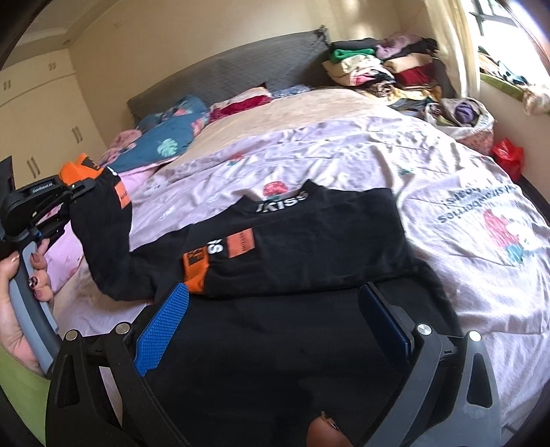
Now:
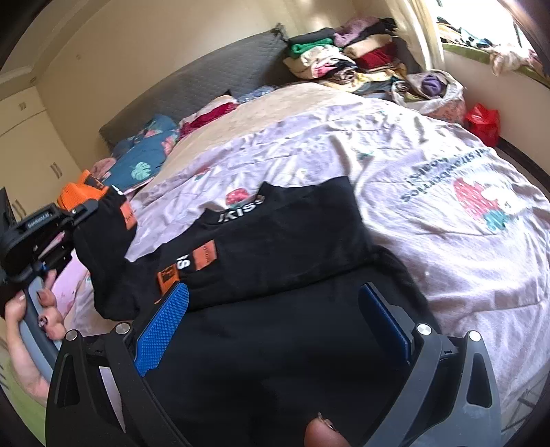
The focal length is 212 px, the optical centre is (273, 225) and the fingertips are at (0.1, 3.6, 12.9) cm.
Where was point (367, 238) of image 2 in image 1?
[410, 251]
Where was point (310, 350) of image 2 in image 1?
[352, 352]
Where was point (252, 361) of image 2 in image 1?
[290, 359]
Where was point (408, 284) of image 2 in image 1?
[442, 298]
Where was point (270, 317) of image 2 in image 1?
[310, 316]
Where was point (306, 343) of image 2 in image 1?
[349, 345]
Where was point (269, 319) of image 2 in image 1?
[309, 317]
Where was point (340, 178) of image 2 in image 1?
[383, 190]
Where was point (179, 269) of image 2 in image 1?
[210, 253]
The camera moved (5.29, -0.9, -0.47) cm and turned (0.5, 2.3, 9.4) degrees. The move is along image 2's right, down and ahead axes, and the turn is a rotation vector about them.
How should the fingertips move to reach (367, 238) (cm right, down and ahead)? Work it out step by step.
Same point in image 1: (410, 251)
Lens distortion: too large to triangulate
Depth ≈ 23.7 cm
Right of the camera ≈ 11.4 cm
Down from the camera ≈ 1.6 cm
From the fingertips = (right, down, depth) - fingertips = (11.4, 1.6, 23.7) - (0.1, 3.6, 12.9) = (11.3, -2.0, 10.8) cm
Between the fingers? no
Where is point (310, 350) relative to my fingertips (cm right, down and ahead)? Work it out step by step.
Same point in image 1: (352, 352)
Lens distortion: too large to triangulate
Depth ≈ 17.3 cm
Right of the camera ≈ 3.5 cm
Down from the camera ≈ 11.8 cm
From the fingertips = (right, down, depth) - fingertips = (3.5, 11.8, 17.3) - (0.1, 3.6, 12.9) = (3.4, 8.2, 4.4) cm
Between the fingers? no
